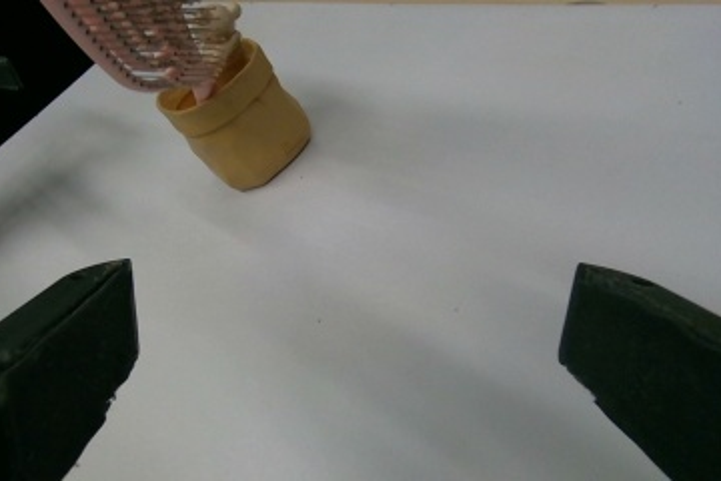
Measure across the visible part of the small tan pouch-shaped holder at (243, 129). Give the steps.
Actual size: about 7.4 cm
Edges: (193, 152), (284, 90)
Apparent size = sqrt((284 - 193)^2 + (152 - 90)^2) = 110 px
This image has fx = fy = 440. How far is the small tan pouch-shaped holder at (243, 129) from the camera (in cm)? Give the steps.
Depth = focal length * actual size / apparent size = 440 * 7.4 / 110 = 29.6 cm
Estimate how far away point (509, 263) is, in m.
0.21
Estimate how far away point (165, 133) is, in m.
0.42
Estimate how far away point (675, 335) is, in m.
0.06
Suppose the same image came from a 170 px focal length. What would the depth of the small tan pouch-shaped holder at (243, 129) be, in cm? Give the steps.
Depth = focal length * actual size / apparent size = 170 * 7.4 / 110 = 11.4 cm
